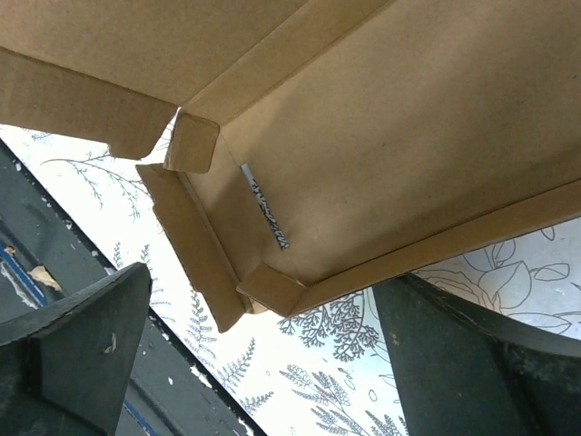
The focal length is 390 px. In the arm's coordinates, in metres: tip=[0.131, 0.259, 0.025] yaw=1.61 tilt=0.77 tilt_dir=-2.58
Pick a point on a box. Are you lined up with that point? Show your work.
Box: at (405, 129)
Spot straight below the gripper: (283, 255)
Error right in the picture: about 0.046 m
Error up in the picture: about 0.052 m
Picture right, in the arm's axes = (cos(yaw), sin(yaw)) = (cos(1.61), sin(1.61)) = (-0.039, 0.999)
Picture up, in the arm's axes = (-sin(yaw), cos(yaw)) = (-0.999, -0.039)
Move = error right * picture right + error up * picture up = 0.046 * (-0.039, 0.999) + 0.052 * (-0.999, -0.039) = (-0.054, 0.044) m
New position = tip + move = (0.131, 0.259) + (-0.054, 0.044) = (0.077, 0.303) m
Length of the move = sqrt((-0.054)^2 + 0.044^2) = 0.070 m
Lined up (within 0.02 m)? 0.070 >= 0.02, so no
